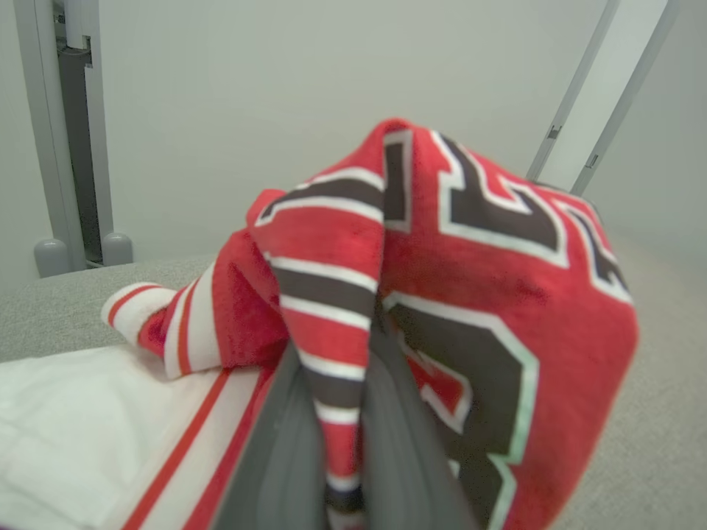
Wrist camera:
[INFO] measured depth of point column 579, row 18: 81.9 cm
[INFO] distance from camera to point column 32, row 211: 44.8 cm
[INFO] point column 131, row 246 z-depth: 55.0 cm
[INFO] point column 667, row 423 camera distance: 25.1 cm
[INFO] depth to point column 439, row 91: 71.5 cm
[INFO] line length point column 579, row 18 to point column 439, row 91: 43.9 cm
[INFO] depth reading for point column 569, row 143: 88.0 cm
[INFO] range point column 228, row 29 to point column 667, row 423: 61.2 cm
